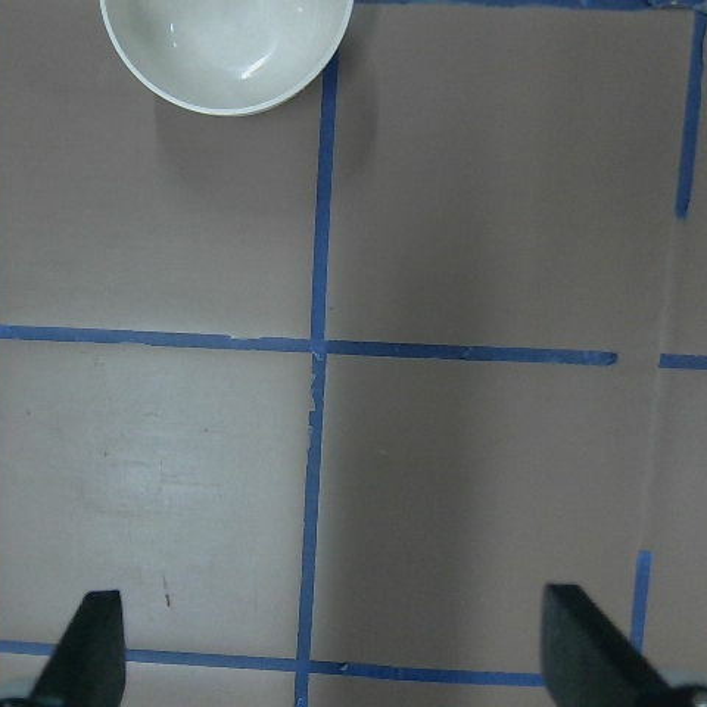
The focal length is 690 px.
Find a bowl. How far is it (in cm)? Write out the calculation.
Pixel: (220, 58)
Edges: (121, 58), (330, 58)
Size in pixels = 330 - 121 = 209 px
Actual size ≈ 13.0 cm
Depth = focal length · actual size / size in pixels = 690 · 13.0 / 209 = 42.9 cm
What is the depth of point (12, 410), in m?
0.503
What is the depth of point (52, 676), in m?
0.110
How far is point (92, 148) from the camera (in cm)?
47.5
